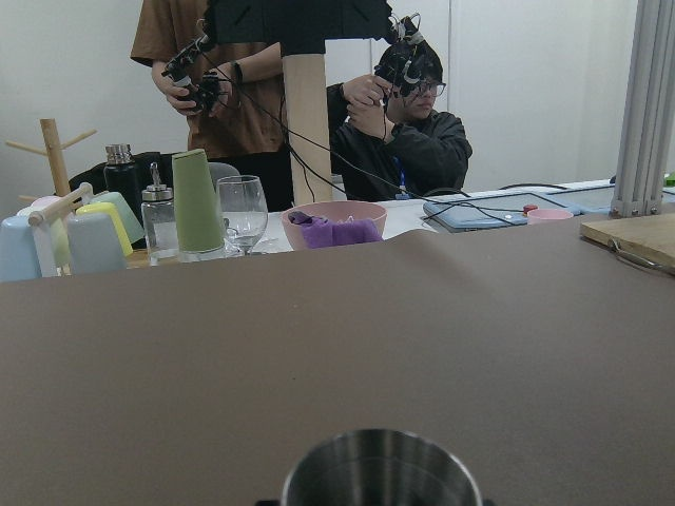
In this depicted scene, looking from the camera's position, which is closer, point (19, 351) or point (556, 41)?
point (19, 351)

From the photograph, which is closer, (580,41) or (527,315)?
(527,315)

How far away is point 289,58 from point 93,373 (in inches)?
37.59

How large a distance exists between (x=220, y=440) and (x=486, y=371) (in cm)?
20.0

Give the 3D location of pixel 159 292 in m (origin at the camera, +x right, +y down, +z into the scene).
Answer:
(-0.203, 0.042, 0.558)

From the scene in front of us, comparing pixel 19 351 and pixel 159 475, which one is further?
pixel 19 351

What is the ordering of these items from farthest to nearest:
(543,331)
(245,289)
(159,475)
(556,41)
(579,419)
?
(556,41) → (245,289) → (543,331) → (579,419) → (159,475)

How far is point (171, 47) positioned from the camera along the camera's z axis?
1.502 m

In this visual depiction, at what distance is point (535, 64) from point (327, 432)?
280.5cm

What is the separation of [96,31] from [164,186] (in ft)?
5.632

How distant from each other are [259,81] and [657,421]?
1.395 meters

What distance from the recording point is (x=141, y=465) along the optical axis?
297mm

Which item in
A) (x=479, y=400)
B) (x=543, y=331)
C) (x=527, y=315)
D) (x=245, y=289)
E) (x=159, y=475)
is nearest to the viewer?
(x=159, y=475)

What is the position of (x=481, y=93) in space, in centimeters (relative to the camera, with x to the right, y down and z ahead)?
(77.1, -87.5, 263.6)

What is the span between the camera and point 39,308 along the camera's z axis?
533mm

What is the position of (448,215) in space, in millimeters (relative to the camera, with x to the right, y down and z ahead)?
(249, -91, 1105)

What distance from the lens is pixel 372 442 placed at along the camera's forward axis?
0.232m

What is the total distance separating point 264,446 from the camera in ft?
1.011

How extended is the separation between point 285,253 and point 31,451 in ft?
1.298

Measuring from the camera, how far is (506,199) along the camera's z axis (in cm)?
121.7

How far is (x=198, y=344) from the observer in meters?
0.438

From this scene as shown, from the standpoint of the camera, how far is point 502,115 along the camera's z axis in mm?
2699

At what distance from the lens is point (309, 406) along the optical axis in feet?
1.130
